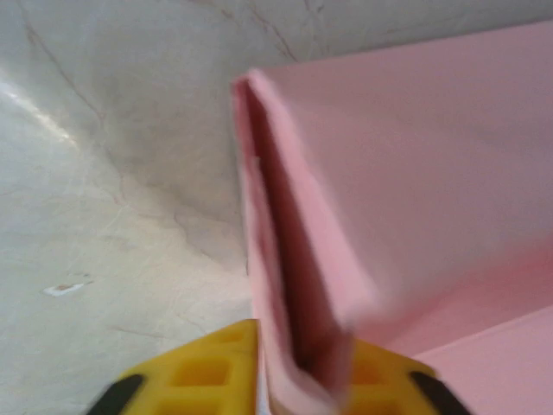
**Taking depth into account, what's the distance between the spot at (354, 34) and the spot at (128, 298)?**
3.7 inches

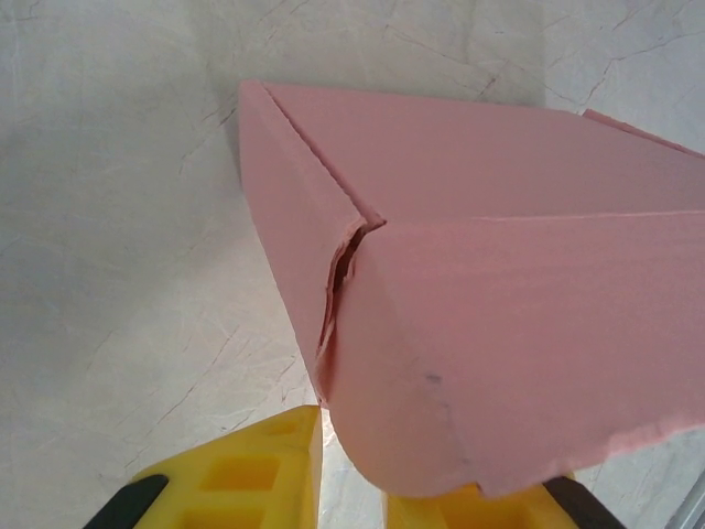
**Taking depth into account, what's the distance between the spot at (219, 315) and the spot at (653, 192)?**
5.5 inches

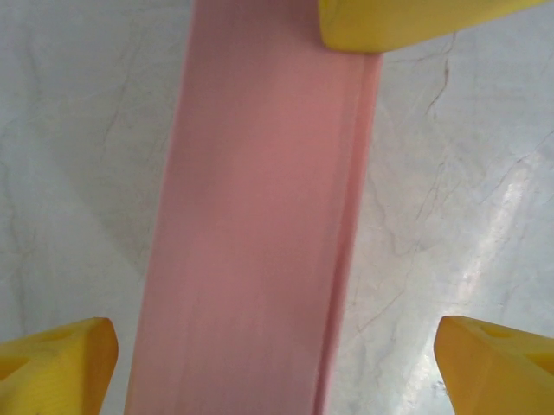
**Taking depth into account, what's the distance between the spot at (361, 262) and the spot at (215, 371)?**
4.5 inches

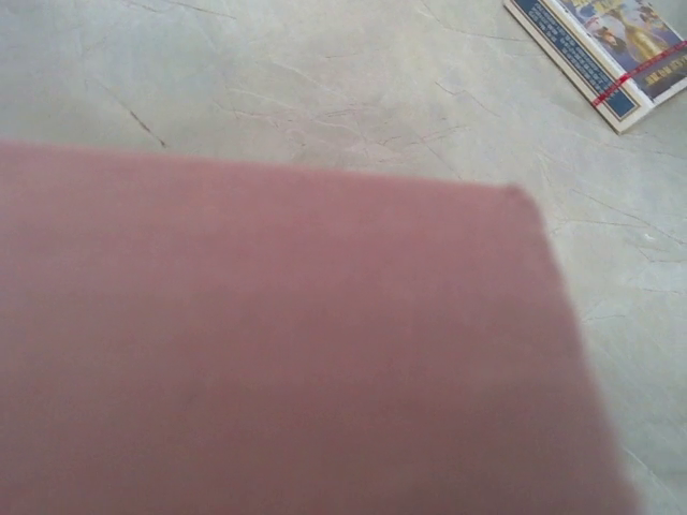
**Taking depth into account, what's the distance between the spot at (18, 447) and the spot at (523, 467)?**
4.2 inches

